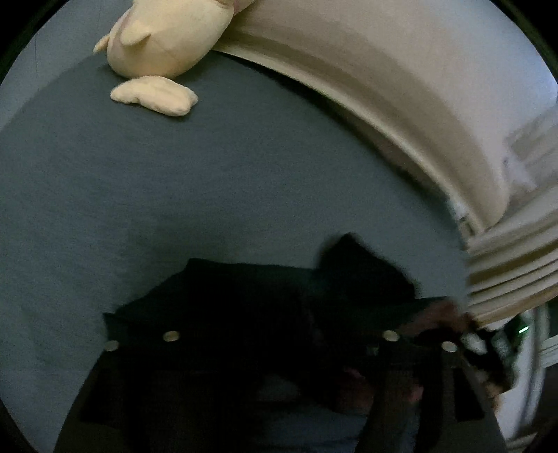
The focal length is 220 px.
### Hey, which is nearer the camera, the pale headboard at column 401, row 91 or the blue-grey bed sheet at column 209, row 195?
blue-grey bed sheet

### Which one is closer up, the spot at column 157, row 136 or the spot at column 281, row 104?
spot at column 157, row 136

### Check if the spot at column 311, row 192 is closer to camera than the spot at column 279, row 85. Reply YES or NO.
YES

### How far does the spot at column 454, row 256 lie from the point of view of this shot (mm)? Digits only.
596

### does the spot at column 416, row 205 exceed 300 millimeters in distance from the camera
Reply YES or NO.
YES

